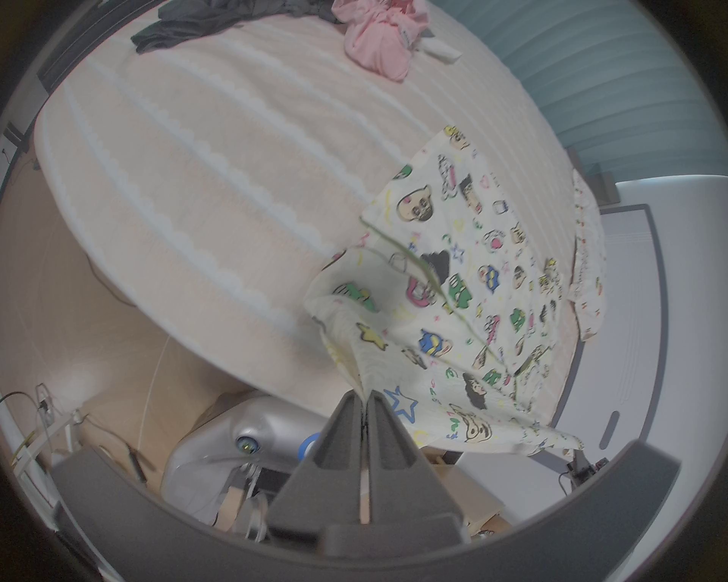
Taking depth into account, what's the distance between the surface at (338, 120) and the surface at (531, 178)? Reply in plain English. It comes to 49.7 cm.
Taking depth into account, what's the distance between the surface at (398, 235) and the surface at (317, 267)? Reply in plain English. It comes to 9.0 cm.
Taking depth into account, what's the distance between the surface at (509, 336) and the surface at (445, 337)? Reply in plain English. It comes to 17.3 cm.
